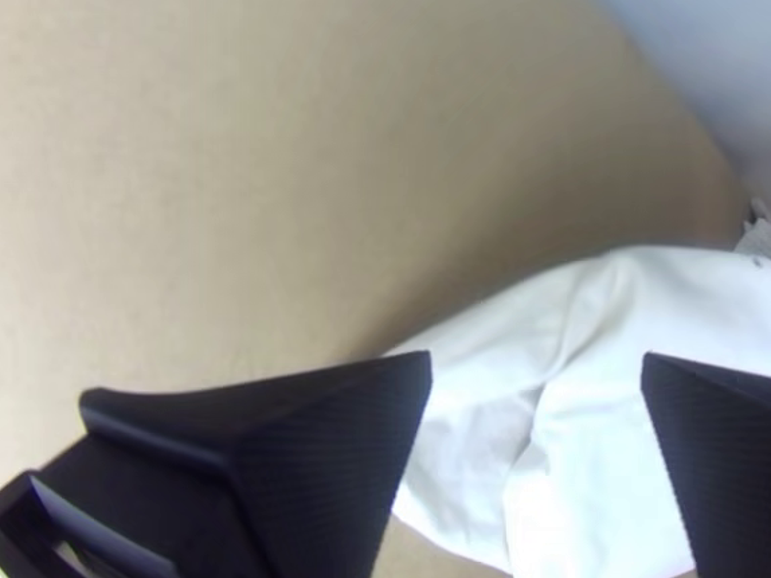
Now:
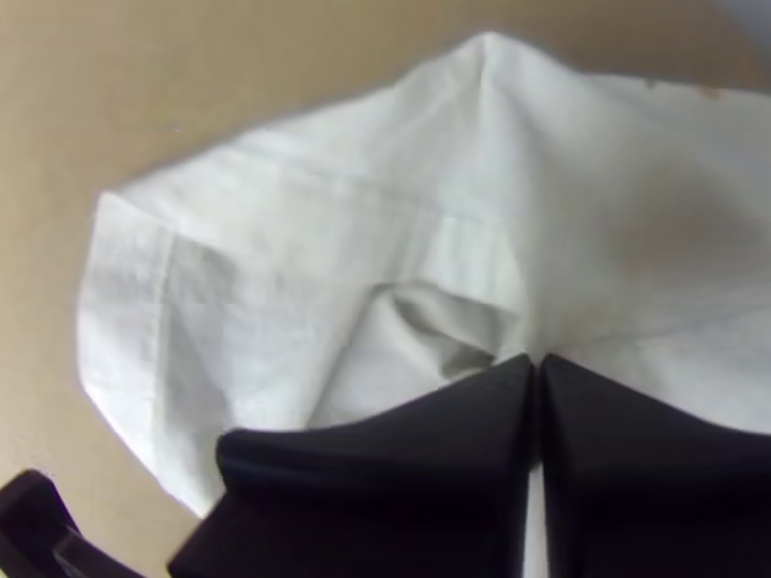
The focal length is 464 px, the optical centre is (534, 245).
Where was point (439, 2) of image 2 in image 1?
[535, 163]
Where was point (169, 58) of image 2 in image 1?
[392, 211]
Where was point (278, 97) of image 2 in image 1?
[459, 242]
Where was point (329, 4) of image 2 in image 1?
[479, 171]
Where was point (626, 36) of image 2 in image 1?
[632, 168]
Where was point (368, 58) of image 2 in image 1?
[502, 211]
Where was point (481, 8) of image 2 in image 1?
[556, 165]
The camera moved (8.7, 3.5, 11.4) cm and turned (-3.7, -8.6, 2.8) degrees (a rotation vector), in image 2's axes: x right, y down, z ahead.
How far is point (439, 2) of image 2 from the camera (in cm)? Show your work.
In image 1: (535, 163)
Lens distortion: too large to triangulate
Depth ≈ 18.9 cm
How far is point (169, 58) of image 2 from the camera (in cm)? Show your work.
In image 1: (392, 211)
Lens distortion: too large to triangulate
Depth ≈ 11.2 cm
